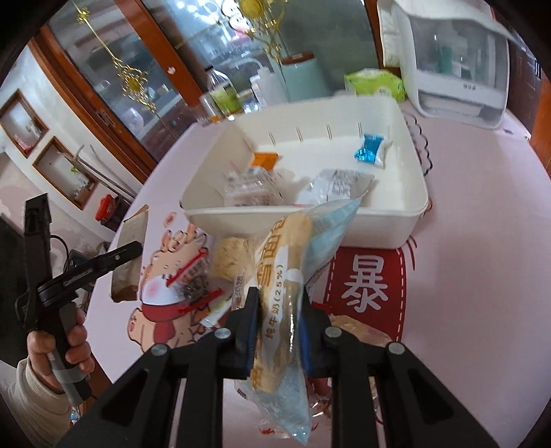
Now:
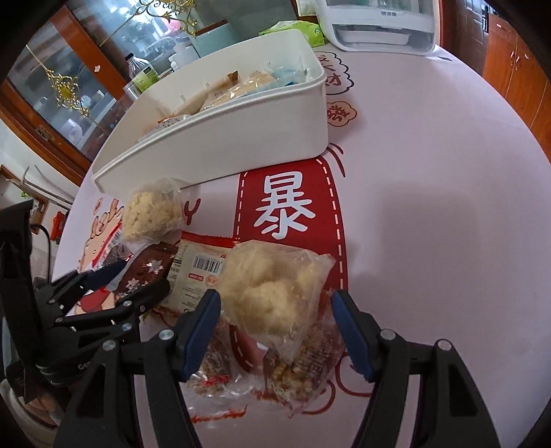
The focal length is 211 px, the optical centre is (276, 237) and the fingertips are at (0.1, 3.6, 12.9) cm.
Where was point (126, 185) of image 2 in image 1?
[221, 226]
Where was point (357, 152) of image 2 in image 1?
[427, 248]
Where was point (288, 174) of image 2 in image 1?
[373, 258]
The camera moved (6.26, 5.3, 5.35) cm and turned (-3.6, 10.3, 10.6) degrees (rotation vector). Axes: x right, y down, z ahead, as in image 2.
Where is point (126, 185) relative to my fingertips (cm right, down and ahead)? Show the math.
In image 1: (221, 226)
Lens distortion: too large to triangulate
Depth by eye ≈ 21.1 cm
Right of the camera ≈ -18.9 cm
Down from the camera ≈ -6.6 cm
From the fingertips = (right, down, depth) − fingertips = (-18.9, -6.6, 21.1) − (0.1, 3.6, 12.9) = (-19.0, -10.2, 8.2) cm
Between the fingers? no
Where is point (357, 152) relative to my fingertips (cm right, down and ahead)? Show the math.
In image 1: (427, 248)
Lens distortion: too large to triangulate
Depth by eye ≈ 18.7 cm
Right of the camera ≈ 8.1 cm
Down from the camera ≈ -8.4 cm
From the fingertips = (right, down, depth) − fingertips = (8.1, -8.4, 18.7) − (0.1, 3.6, 12.9) = (8.0, -12.0, 5.8) cm
Between the fingers? no
